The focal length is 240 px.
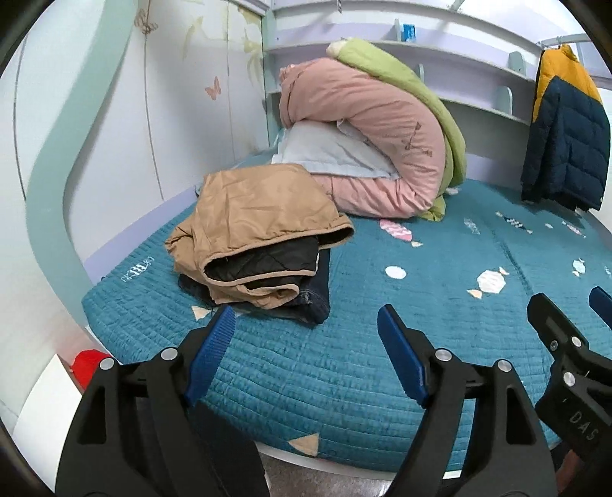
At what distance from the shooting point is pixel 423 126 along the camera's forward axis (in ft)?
1.623

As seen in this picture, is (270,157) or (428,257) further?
(270,157)

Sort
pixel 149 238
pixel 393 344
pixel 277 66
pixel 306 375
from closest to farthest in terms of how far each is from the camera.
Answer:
pixel 393 344 < pixel 306 375 < pixel 149 238 < pixel 277 66

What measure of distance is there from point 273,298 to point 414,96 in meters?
0.639

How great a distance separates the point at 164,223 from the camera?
593 mm

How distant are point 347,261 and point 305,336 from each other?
0.200 m

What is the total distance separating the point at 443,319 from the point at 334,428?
248 mm

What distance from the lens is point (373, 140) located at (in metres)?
0.570

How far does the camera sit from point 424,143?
50.3 cm

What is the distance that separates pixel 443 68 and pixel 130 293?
4.586 ft

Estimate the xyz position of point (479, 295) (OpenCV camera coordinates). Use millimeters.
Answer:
(342, 98, 364)

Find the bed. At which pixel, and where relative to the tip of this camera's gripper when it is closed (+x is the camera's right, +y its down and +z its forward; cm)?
(440,325), offset (21.8, 9.4, 19.0)

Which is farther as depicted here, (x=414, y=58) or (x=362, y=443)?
(x=414, y=58)

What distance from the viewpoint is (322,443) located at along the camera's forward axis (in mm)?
195

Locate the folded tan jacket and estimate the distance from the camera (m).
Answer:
(260, 229), 0.313 m

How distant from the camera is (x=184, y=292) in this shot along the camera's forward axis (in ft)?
1.290

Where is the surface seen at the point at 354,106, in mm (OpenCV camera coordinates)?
(127, -368, 530)

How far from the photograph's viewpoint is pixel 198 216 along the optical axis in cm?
35.4

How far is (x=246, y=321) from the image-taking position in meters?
0.346
